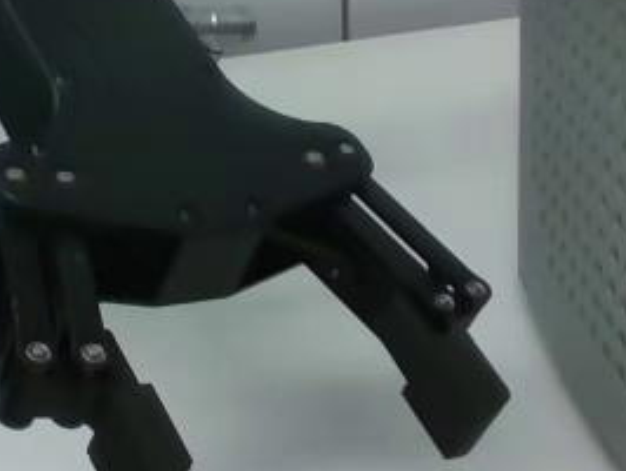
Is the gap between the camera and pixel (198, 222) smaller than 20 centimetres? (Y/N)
N
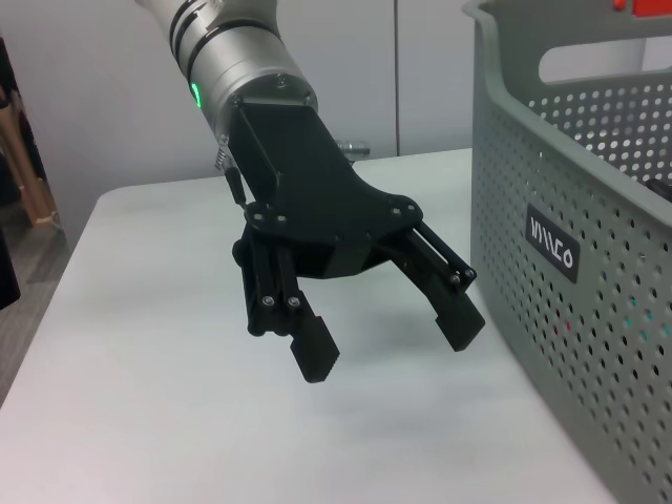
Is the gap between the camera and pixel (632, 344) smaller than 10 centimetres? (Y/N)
N
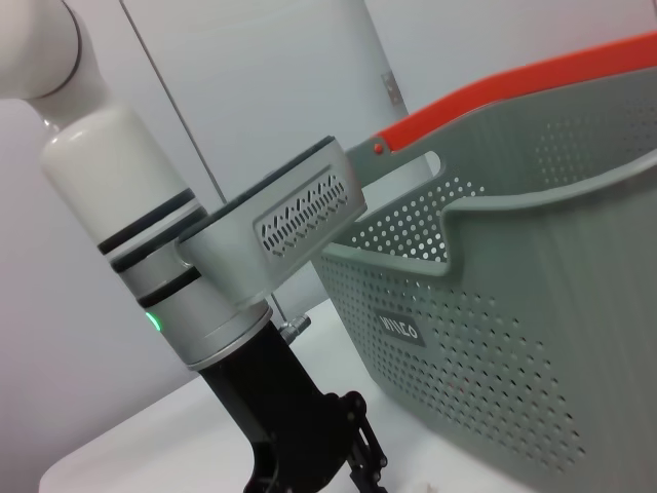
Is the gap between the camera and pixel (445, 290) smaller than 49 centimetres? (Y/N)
Y
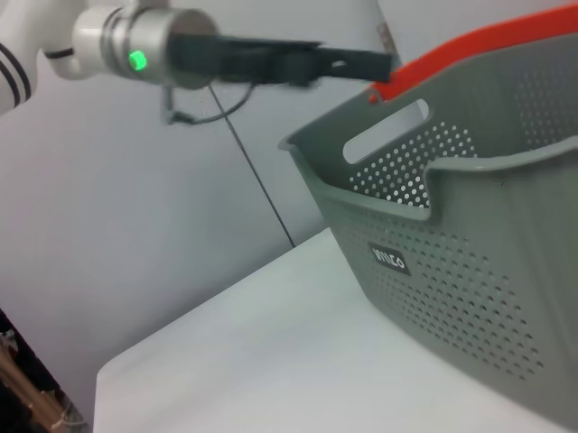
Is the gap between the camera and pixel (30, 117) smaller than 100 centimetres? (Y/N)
Y
